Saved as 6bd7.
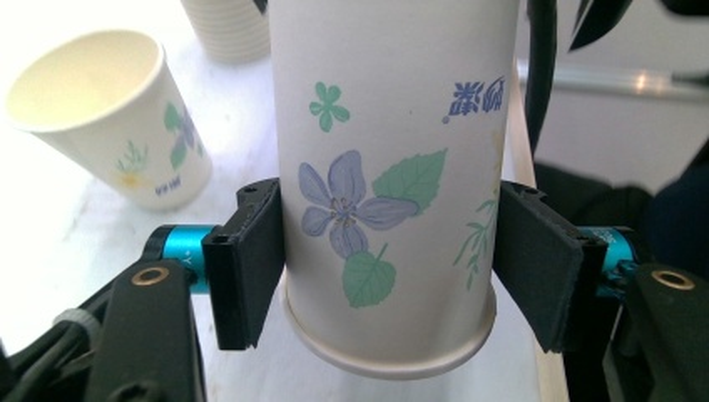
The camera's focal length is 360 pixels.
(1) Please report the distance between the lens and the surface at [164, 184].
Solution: 19.8 centimeters
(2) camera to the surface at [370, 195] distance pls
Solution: 7.4 centimeters
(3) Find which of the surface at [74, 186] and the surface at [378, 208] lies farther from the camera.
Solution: the surface at [74, 186]
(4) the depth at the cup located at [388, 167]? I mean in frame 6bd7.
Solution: 7.1 centimeters
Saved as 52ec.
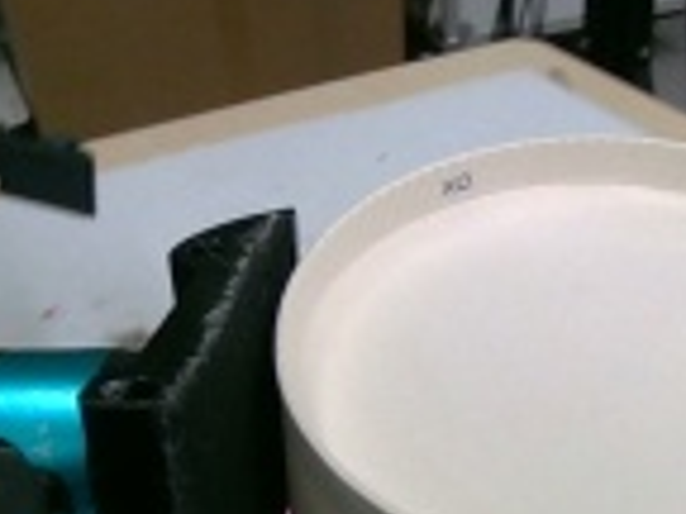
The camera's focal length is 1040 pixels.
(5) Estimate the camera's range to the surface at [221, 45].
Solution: 196.3 centimeters
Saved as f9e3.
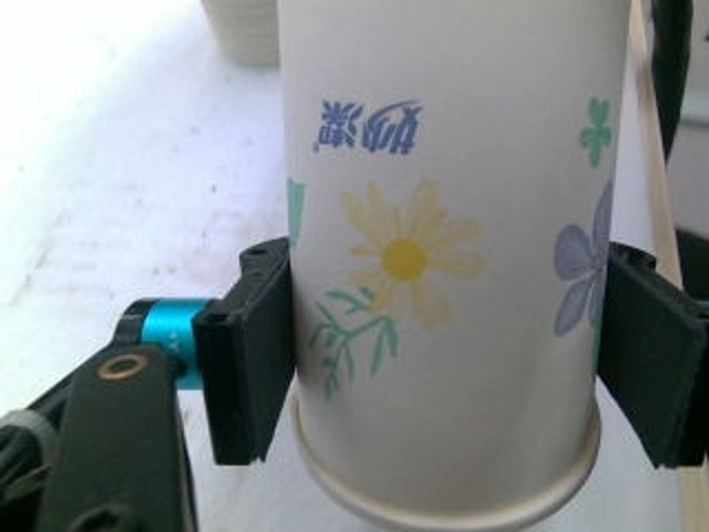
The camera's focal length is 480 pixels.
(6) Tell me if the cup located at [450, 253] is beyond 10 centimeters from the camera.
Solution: no
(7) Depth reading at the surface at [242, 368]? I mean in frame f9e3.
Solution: 7.6 centimeters
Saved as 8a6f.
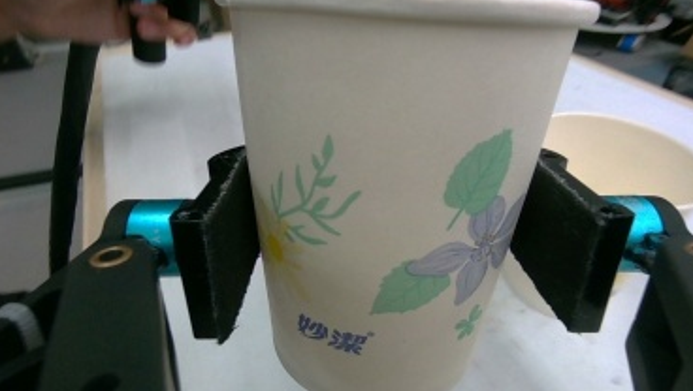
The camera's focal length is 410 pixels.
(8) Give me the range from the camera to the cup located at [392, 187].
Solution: 6.9 centimeters
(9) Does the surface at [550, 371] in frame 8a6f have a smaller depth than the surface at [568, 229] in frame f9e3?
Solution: no
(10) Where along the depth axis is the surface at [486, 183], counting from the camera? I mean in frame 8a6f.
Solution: 7.2 centimeters
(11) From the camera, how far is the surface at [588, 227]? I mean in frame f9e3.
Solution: 7.4 centimeters
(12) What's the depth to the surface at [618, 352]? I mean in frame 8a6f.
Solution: 18.5 centimeters
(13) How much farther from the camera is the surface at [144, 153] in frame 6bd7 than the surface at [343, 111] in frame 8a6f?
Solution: 11.2 centimeters
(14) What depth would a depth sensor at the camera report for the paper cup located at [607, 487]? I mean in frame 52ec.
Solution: 7.4 centimeters
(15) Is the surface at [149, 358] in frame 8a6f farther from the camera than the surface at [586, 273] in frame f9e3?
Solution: no
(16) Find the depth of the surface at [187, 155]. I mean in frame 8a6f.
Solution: 30.5 centimeters
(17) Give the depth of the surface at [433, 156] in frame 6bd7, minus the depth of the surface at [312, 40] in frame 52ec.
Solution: -196.7 centimeters
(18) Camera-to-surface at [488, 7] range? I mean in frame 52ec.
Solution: 208.7 centimeters
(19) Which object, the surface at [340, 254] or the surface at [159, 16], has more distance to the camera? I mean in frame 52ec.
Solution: the surface at [159, 16]
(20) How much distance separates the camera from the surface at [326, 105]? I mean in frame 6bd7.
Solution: 7.0 centimeters
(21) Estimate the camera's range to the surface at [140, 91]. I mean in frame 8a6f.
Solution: 39.1 centimeters
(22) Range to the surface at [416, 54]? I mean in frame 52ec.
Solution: 219.5 centimeters
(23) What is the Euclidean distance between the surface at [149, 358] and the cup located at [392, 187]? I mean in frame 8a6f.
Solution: 4.3 centimeters
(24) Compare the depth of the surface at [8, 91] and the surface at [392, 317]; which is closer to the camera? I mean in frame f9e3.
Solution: the surface at [392, 317]
